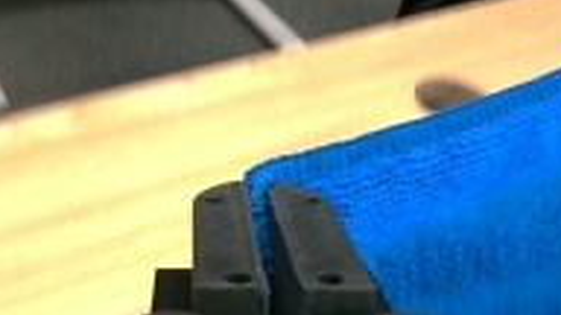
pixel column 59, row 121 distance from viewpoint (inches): 13.0
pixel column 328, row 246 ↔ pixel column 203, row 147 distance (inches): 9.9
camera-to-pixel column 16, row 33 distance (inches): 58.0
